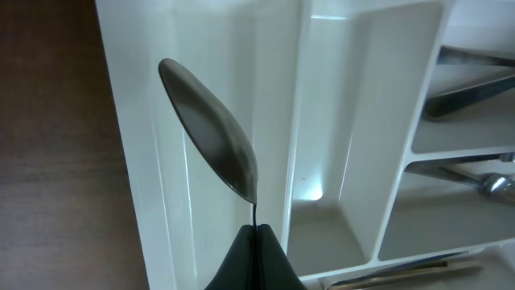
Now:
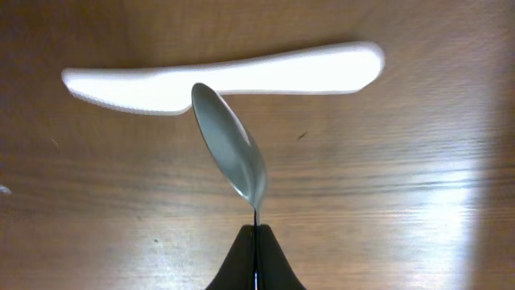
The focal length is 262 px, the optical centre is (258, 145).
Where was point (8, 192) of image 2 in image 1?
out of view
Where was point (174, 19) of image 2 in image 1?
out of view
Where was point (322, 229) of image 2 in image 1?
out of view
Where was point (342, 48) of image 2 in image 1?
out of view
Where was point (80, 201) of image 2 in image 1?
out of view
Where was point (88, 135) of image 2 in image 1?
out of view
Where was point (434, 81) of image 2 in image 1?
out of view
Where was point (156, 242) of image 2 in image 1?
out of view
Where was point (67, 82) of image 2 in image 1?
out of view
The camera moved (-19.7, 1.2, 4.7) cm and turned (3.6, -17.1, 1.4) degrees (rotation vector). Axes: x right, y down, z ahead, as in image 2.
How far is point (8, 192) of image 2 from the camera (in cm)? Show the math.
Match in image 1: out of view, so can't triangulate
Estimated depth ~ 17.8 cm
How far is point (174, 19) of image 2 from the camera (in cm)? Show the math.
Match in image 1: out of view, so can't triangulate
Estimated depth ~ 13.6 cm
